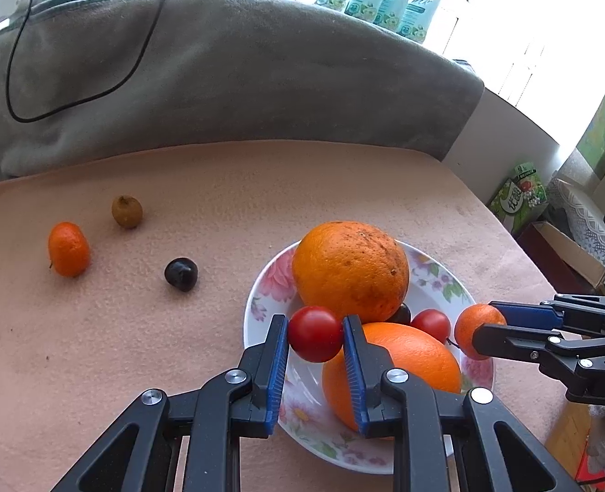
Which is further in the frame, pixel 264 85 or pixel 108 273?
pixel 264 85

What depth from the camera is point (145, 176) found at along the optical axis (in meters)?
0.252

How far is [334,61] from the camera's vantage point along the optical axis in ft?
0.878

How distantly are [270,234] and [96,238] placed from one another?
15.7 cm

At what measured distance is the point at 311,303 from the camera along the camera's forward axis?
156 millimetres

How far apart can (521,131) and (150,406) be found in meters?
0.801

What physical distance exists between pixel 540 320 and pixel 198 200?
295 mm

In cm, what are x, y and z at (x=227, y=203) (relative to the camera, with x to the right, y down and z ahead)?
(-7.1, -4.0, 25.6)

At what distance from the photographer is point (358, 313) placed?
146 millimetres

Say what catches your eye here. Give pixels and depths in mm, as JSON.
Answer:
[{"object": "peach-pink cloth", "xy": [116, 358], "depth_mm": 139}]

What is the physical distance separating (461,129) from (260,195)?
394 mm

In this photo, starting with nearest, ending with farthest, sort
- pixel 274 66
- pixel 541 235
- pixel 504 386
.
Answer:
pixel 504 386 → pixel 274 66 → pixel 541 235

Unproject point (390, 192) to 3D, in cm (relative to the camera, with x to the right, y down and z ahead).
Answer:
(11.1, -6.9, 33.9)

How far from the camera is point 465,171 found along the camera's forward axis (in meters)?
0.545

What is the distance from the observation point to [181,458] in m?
0.112

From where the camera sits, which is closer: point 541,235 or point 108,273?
point 108,273

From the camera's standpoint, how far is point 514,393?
0.557 feet

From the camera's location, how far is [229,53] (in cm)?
21.4
